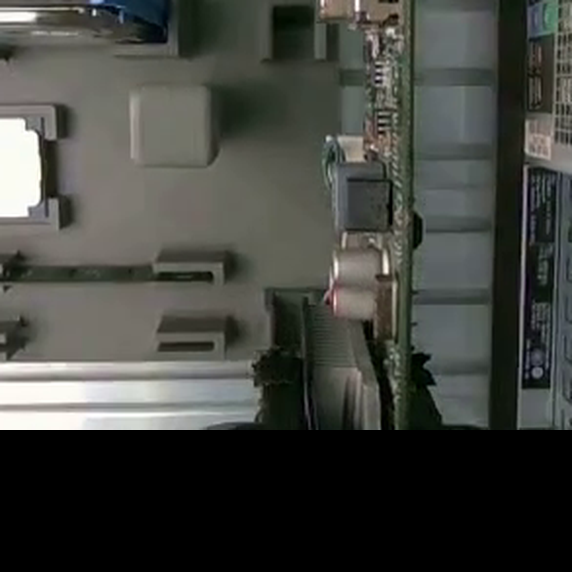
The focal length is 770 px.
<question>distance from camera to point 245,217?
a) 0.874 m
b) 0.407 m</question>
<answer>b)</answer>
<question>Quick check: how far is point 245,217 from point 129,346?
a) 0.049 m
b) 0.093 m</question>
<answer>b)</answer>
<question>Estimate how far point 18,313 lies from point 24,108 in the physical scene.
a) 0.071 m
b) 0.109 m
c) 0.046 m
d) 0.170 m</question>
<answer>b)</answer>
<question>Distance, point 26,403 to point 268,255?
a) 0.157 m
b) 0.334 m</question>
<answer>a)</answer>
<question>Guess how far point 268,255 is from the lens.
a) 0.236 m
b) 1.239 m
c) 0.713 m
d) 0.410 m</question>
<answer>d)</answer>
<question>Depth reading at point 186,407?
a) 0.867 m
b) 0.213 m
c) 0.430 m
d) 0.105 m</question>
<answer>c)</answer>
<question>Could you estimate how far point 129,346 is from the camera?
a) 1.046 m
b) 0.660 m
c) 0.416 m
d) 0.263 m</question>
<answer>c)</answer>
